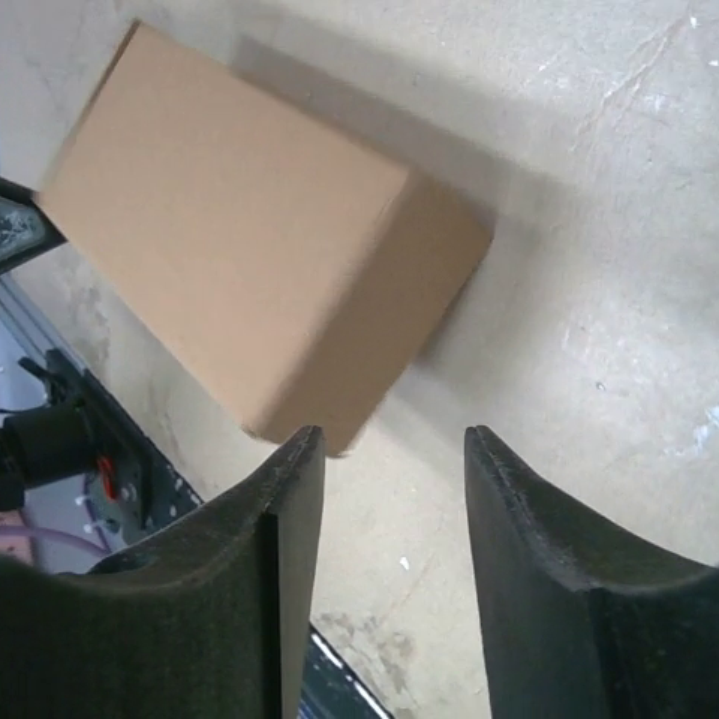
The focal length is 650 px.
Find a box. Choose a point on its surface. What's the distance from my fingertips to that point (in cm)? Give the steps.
Where the fingertips would meet: at (393, 436), depth ≈ 15.0 cm
Box: at (283, 250), depth ≈ 20.4 cm
Ahead = object depth - fingertip depth = 20.4 - 15.0 = 5.4 cm
Right of the fingertips ≈ -3.5 cm
Down from the fingertips ≈ -5.3 cm
Total distance = √(ahead² + right² + down²) = √(5.4² + (-3.5)² + (-5.3)²) = 8.3 cm
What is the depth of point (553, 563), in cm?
7.3
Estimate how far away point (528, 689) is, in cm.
8.3
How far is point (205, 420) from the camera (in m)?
0.41
